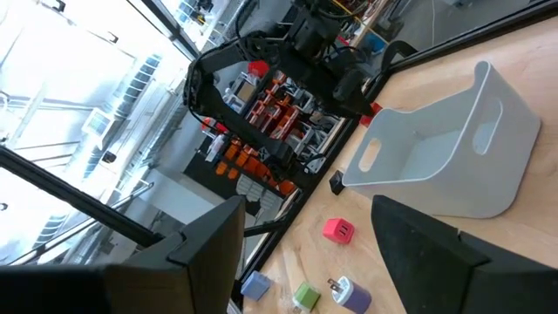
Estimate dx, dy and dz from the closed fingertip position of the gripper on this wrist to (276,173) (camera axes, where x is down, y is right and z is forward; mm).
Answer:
(18, -20, 647)

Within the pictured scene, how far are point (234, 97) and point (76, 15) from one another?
187.9 centimetres

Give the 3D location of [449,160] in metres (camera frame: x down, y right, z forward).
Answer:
(0.001, 0.139, 0.230)

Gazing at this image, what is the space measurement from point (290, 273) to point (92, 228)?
200.06 inches

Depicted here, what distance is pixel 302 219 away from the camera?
0.723 meters

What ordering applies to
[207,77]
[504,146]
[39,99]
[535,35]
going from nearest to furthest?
[504,146] → [535,35] → [207,77] → [39,99]

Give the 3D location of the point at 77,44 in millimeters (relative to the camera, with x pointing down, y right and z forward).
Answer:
(-1236, -2191, 3010)

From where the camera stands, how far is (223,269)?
8.0 centimetres

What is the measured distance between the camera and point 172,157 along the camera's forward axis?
4830mm

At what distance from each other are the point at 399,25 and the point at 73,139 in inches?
200.19

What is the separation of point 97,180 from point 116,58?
1.892 metres

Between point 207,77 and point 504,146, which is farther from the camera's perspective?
point 207,77

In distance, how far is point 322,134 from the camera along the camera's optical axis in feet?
8.201

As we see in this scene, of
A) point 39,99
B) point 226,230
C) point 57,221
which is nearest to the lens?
point 226,230

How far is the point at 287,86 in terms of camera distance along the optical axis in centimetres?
241.4

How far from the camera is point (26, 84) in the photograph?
9.000ft

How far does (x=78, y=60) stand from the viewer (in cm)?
315.5

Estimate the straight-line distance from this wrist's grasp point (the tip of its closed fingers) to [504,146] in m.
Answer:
0.234

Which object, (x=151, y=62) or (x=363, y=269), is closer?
(x=363, y=269)

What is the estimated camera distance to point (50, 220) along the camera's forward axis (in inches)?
151.93

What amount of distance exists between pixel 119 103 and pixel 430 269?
443.7 centimetres

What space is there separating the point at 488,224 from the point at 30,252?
17.258 ft

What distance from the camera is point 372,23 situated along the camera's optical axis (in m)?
2.274

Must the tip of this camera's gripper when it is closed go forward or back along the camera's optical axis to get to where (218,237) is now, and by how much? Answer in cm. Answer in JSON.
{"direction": "back", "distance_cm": 3.5}

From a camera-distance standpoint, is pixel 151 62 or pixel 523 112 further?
pixel 151 62

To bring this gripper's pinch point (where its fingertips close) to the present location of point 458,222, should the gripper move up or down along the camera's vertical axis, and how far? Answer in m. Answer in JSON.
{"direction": "down", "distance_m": 0.047}

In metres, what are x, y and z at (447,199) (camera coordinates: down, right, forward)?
(0.037, 0.155, 0.259)
